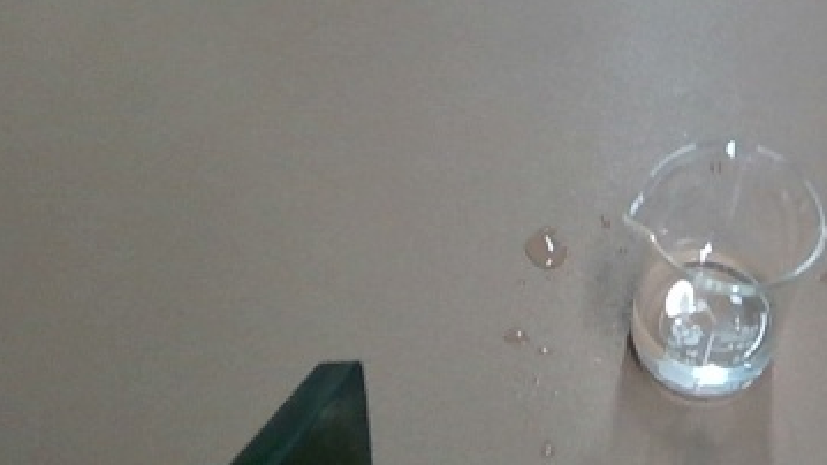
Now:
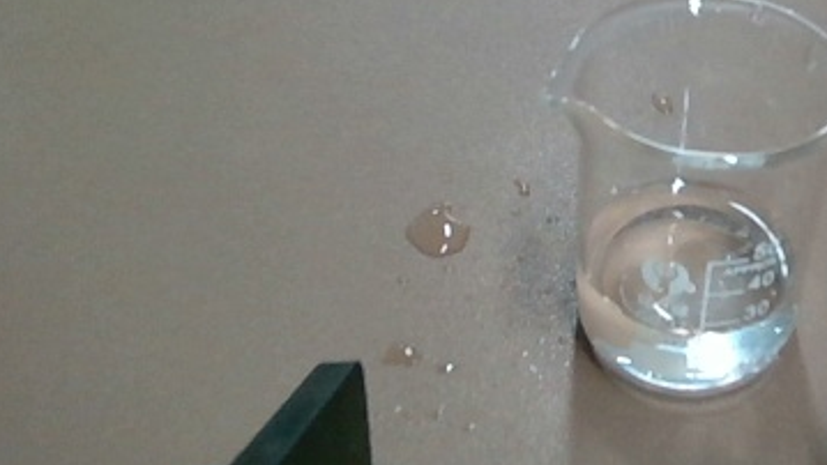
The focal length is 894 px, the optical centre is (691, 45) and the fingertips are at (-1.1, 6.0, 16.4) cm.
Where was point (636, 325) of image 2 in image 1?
[664, 348]
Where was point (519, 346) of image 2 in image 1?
[590, 342]
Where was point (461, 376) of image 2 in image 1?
[552, 357]
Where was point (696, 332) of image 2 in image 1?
[701, 363]
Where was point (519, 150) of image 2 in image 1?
[606, 190]
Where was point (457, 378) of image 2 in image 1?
[549, 358]
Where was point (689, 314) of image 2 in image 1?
[698, 351]
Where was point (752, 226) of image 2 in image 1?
[747, 301]
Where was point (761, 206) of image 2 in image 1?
[758, 284]
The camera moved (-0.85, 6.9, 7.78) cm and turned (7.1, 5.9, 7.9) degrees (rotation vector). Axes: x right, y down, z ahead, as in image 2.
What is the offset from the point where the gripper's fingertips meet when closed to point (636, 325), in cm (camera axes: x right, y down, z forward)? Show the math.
Same point in image 1: (664, 348)
Lens distortion: small
Without the rotation = (664, 348) rotated by (-7.1, -5.9, -7.9) degrees = (620, 487)
Disparity in y = 487 − 325 = 162 px
Pixels from centre = 487 − 45 = 442 px
Depth = (focal length × move down − pixels from centre × move ahead) / disparity = (894 × 6.9 − 442 × 7.78) / 162 = (6168.6 − 3438.76) / 162 = 2729.84 / 162 = 16.9 cm
Right of the camera = (x − centre x) × depth / focal length = (636 − 691) × 16.9 / 894 = -1.0 cm
Down from the camera = (y − centre y) × depth / focal length = (325 − 45) × 16.9 / 894 = 5.3 cm
From the fingertips = (right, down, depth) − fingertips = (-1.0, 5.3, 16.9) − (-1.1, 6.0, 16.4) = (0.1, -0.7, 0.5) cm
Would the fingertips close on that exact spot? maybe
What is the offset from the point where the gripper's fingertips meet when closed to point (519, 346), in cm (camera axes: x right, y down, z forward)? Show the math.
Same point in image 1: (590, 342)
Lens distortion: small
Without the rotation = (590, 342) rotated by (-7.1, -5.9, -7.9) degrees = (541, 495)
Disparity in y = 495 − 346 = 149 px
Pixels from centre = 495 − 45 = 450 px
Depth = (focal length × move down − pixels from centre × move ahead) / disparity = (894 × 6.9 − 450 × 7.78) / 149 = (6168.6 − 3501) / 149 = 2667.6 / 149 = 17.9 cm
Right of the camera = (x − centre x) × depth / focal length = (519 − 691) × 17.9 / 894 = -3.4 cm
Down from the camera = (y − centre y) × depth / focal length = (346 − 45) × 17.9 / 894 = 6.0 cm
From the fingertips = (right, down, depth) − fingertips = (-3.4, 6.0, 17.9) − (-1.1, 6.0, 16.4) = (-2.3, 0.0, 1.5) cm
Would the fingertips close on that exact spot? no
